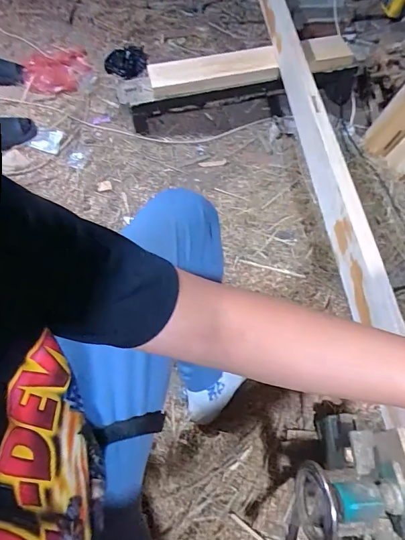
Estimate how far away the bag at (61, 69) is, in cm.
144.7
